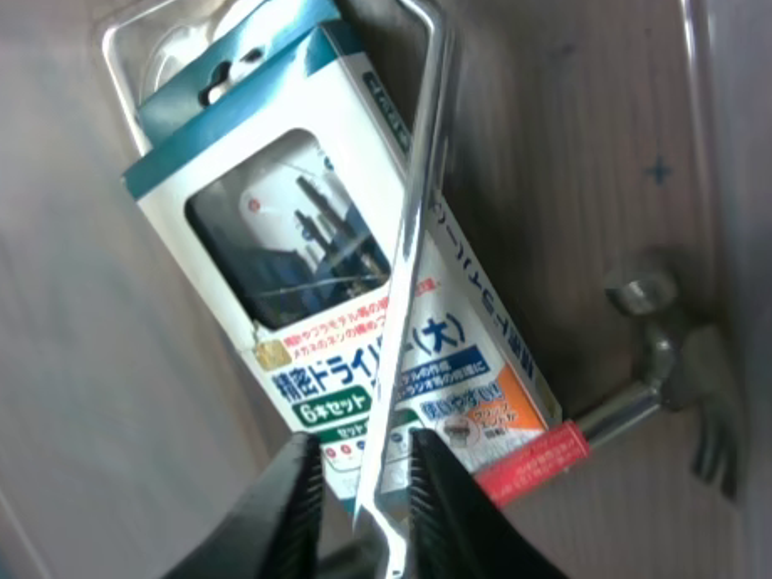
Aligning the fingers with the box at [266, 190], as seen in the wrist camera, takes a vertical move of 31 mm up.
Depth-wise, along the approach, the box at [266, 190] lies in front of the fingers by 69 mm.
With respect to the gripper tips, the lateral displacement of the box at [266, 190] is 24 mm left.
